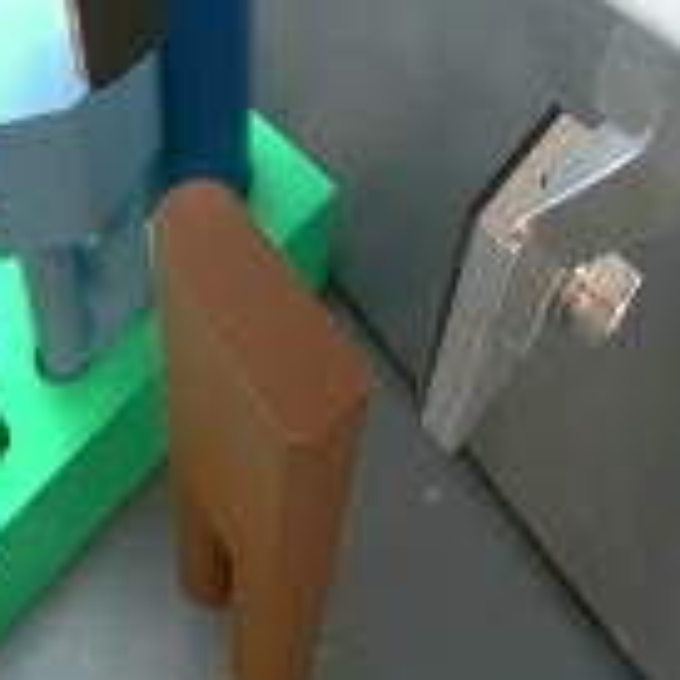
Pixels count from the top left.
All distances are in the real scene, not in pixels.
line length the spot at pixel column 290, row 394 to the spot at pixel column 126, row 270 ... 5.2 inches
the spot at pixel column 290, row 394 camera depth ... 6.6 inches
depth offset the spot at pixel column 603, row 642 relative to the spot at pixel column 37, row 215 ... 3.8 inches
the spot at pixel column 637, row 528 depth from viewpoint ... 12.0 inches
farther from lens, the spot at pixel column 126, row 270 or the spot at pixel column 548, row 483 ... the spot at pixel column 548, row 483
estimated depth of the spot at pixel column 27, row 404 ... 10.7 inches
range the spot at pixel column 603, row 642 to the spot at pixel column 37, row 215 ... 9.6 inches
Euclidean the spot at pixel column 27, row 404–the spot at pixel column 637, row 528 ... 9.0 inches
